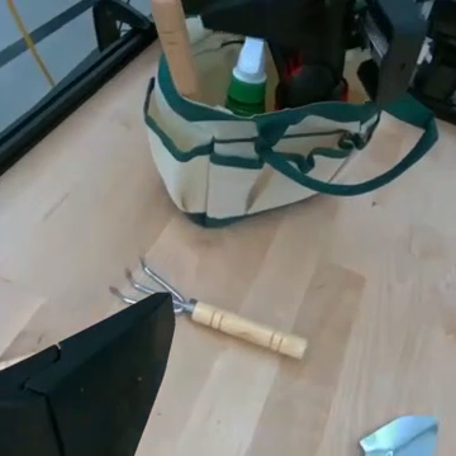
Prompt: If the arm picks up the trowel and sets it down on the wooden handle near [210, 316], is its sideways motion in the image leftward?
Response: yes

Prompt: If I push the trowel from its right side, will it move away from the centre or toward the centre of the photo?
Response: toward the centre

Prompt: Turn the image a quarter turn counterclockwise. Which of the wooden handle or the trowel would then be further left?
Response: the wooden handle

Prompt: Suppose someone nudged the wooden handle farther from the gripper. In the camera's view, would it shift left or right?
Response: left

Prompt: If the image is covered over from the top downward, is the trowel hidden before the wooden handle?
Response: no

